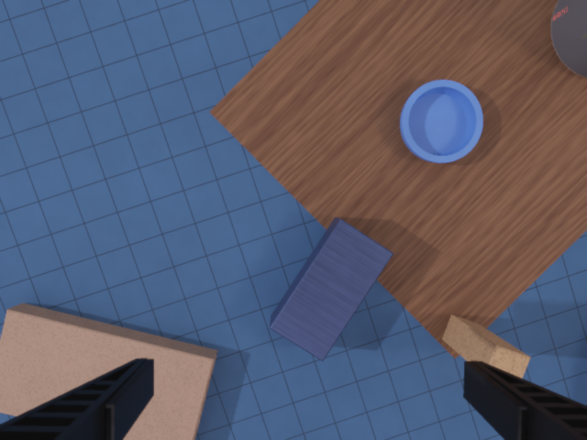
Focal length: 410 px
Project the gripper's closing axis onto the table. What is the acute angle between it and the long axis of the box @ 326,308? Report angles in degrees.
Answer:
roughly 58°
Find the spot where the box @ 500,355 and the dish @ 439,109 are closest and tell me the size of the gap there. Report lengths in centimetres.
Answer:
roughly 10.1 cm
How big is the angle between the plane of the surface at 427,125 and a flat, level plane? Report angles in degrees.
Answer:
roughly 0°
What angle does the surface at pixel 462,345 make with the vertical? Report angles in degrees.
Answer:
roughly 0°
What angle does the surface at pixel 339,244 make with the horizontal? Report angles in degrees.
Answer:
roughly 0°
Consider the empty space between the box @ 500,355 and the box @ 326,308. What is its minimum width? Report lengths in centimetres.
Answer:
roughly 6.3 cm
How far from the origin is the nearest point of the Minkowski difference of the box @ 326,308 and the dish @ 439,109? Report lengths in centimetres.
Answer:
roughly 6.0 cm
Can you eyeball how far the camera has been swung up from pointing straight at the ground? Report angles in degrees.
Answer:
roughly 4°
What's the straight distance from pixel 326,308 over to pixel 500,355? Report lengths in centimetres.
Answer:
roughly 9.6 cm
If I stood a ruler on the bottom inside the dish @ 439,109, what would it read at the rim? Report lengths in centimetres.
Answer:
roughly 1.0 cm
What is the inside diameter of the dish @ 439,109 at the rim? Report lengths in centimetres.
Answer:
roughly 4.3 cm
